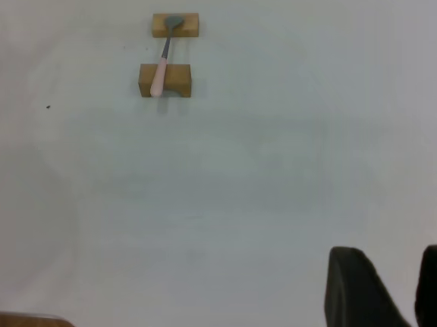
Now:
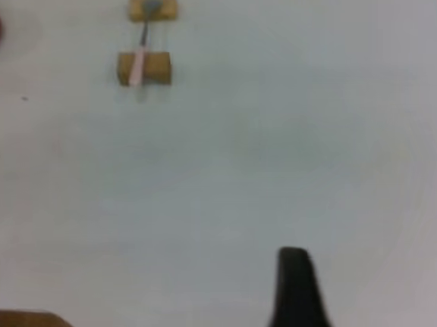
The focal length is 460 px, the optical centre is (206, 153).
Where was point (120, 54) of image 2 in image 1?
[142, 65]
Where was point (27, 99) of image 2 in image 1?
[50, 108]
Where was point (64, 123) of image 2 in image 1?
[84, 131]
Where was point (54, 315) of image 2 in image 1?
[65, 321]
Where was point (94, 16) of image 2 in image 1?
[118, 31]
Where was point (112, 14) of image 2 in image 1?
[136, 30]
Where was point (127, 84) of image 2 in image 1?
[148, 95]
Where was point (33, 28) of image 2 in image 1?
[59, 41]
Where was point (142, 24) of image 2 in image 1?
[164, 39]
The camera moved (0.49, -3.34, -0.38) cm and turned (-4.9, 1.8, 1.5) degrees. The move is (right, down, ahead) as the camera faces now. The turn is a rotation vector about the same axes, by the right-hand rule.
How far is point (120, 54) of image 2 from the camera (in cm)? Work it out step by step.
Match in image 1: (142, 65)
Lens distortion: small
Without the rotation = (142, 65) rotated by (4.9, -1.8, -1.5) degrees = (123, 25)
Shift in y = 25 - 54 = -29 px
Pixels from centre = 25 - 153 = -128 px
Depth = (focal length · move down - pixels from centre · move ahead) / shift = (460 · (-3.34) - (-128) · (-0.38)) / (-29) = (-1536.4 - 48.64) / (-29) = -1585.04 / (-29) = 54.7 cm
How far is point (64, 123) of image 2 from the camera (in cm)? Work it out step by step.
Match in image 1: (84, 131)
Lens distortion: small
Without the rotation = (84, 131) rotated by (4.9, -1.8, -1.5) degrees = (66, 94)
Shift in y = 94 - 123 = -29 px
Pixels from centre = 94 - 153 = -59 px
Depth = (focal length · move down - pixels from centre · move ahead) / shift = (460 · (-3.34) - (-59) · (-0.38)) / (-29) = (-1536.4 - 22.42) / (-29) = -1558.82 / (-29) = 53.8 cm
